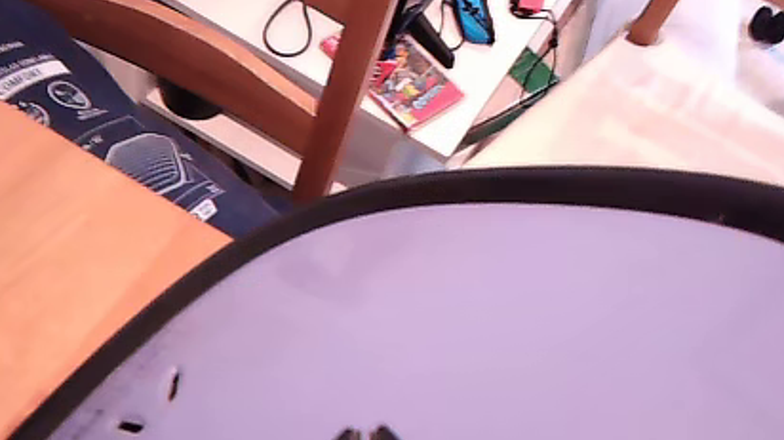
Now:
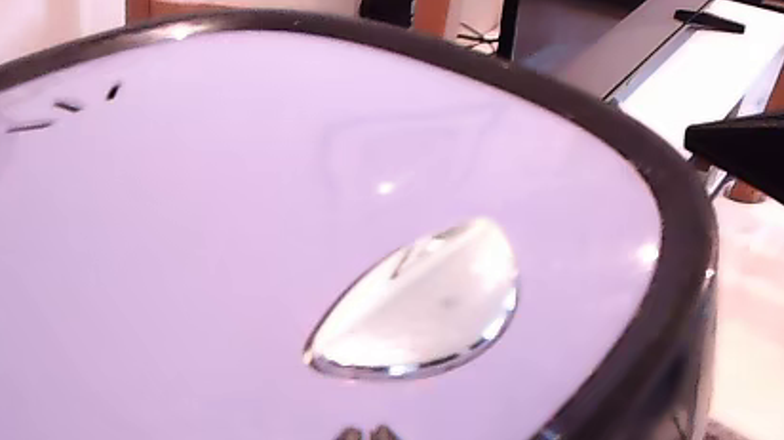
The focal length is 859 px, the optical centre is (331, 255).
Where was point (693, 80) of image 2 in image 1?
out of view
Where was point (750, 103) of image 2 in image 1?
out of view
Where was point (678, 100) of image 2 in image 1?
out of view
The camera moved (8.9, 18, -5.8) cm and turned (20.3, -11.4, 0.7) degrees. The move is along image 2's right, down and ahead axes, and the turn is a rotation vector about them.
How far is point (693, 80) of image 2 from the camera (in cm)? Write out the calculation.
Same point in image 1: out of view, so can't triangulate
Depth by eye ≈ 156.9 cm
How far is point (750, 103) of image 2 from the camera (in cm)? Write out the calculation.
Same point in image 1: out of view, so can't triangulate
Depth by eye ≈ 162.4 cm
